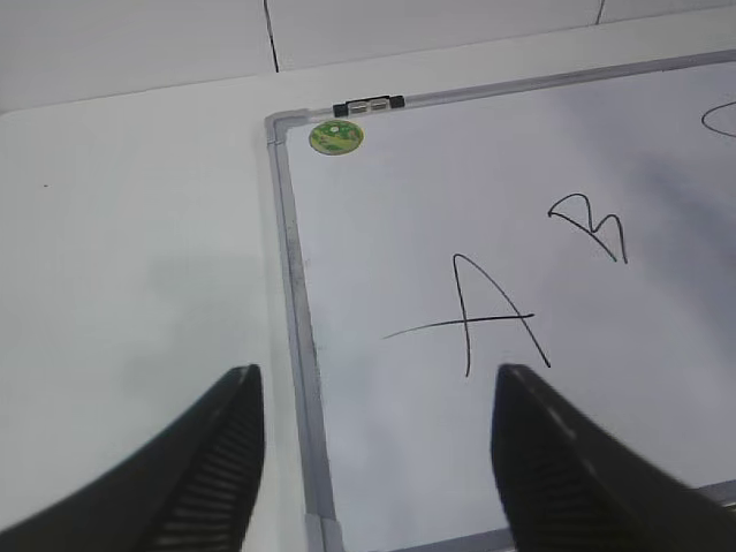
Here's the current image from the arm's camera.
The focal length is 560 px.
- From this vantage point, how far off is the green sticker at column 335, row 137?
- 22.2 inches from the camera.
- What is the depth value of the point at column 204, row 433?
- I'd estimate 3.5 inches.
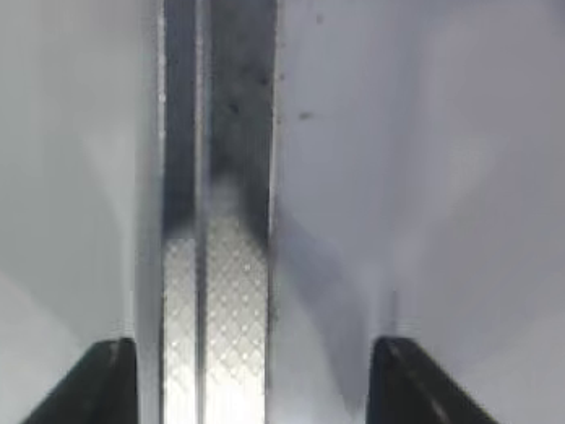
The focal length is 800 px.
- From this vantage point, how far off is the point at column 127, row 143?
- 4.4 inches from the camera.
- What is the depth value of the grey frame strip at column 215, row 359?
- I'd estimate 4.9 inches.
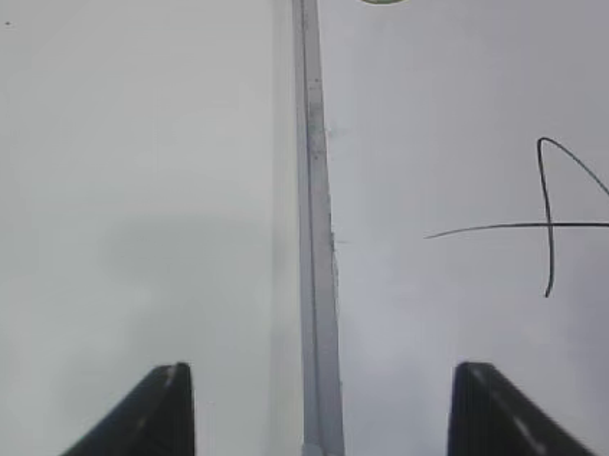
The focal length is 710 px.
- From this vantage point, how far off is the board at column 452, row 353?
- 13.1 inches from the camera.
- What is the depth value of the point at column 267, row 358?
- I'd estimate 13.5 inches.
